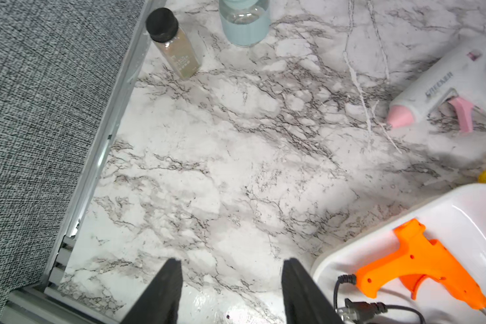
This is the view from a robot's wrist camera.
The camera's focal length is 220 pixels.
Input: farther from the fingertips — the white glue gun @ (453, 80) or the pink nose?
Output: The white glue gun.
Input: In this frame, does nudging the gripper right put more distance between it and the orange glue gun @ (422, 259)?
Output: No.
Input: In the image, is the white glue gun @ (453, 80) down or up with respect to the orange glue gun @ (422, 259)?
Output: Up.
